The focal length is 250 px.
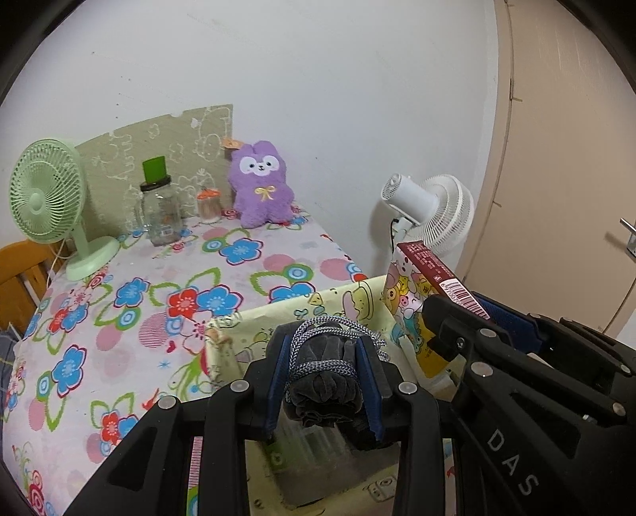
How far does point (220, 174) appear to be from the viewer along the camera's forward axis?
0.540 metres

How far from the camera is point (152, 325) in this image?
0.273 meters

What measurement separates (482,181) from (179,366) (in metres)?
1.246

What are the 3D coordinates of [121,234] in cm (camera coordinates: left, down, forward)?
(53.8, -11.7, 48.9)

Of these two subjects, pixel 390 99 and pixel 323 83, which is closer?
pixel 323 83

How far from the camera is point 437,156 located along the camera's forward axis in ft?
2.488

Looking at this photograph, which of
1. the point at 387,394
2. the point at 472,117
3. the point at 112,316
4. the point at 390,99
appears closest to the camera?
the point at 387,394

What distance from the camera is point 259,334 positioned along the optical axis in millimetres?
186

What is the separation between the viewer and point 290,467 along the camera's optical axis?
0.147 metres

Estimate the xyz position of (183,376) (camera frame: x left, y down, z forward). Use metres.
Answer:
(0.151, 0.109, 0.222)

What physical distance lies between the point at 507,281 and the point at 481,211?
1.120 feet

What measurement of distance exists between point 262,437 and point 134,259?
0.507m

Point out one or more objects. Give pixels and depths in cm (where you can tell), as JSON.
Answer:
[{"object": "purple plush", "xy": [260, 184], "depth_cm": 48.2}, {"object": "rolled dark grey pouch", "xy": [324, 383], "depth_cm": 9.7}, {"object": "glass jar", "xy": [159, 210]}, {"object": "pale yellow cartoon-print fabric bin", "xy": [286, 318]}, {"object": "flowered tablecloth", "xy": [159, 285], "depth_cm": 33.9}]

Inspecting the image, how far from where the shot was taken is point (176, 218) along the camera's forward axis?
0.440 metres

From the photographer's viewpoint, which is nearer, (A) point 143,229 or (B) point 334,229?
(A) point 143,229

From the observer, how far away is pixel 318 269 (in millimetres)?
392

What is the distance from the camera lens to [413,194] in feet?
1.980

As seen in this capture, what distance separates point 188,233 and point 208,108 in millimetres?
305
